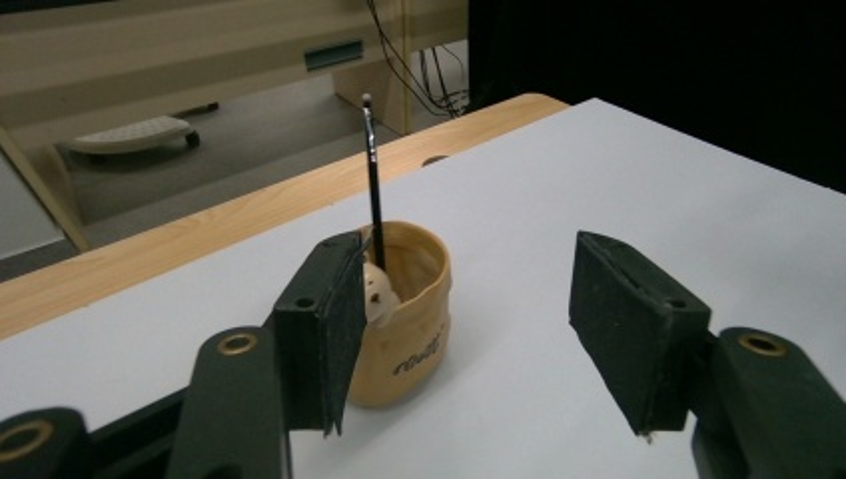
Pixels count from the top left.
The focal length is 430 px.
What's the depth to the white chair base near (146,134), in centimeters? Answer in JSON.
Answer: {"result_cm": 156.6}
